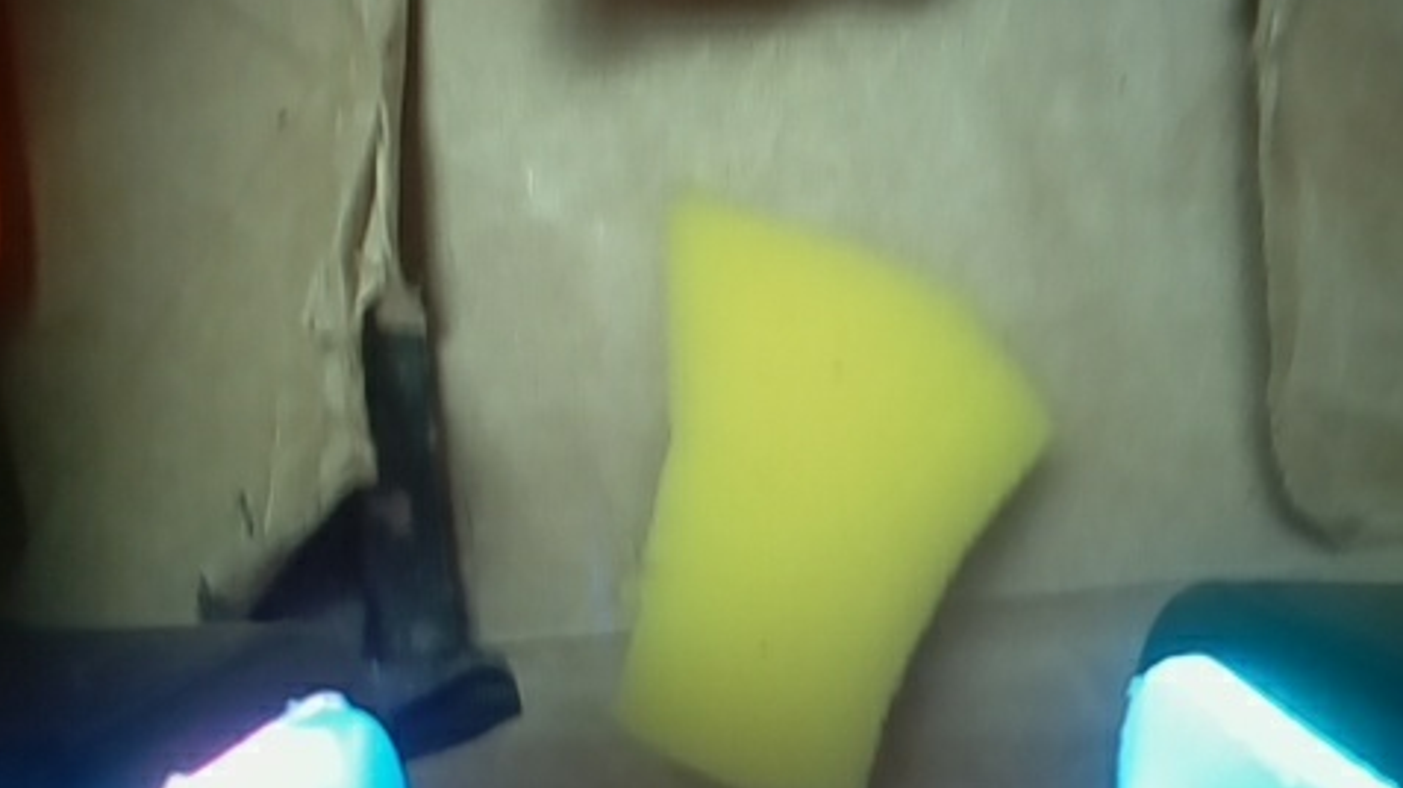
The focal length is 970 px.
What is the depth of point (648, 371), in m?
0.122
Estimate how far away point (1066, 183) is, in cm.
11.4
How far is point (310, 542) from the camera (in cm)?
12.3
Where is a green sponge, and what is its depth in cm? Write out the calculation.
Position in the image: (822, 507)
Edge pixels: (725, 783), (882, 260)
Size in pixels = √((882 − 725)² + (783 − 260)²) = 546 px
Physical size ≈ 5.7 cm
Depth = focal length × physical size ÷ size in pixels = 970 × 5.7 ÷ 546 = 10.1 cm
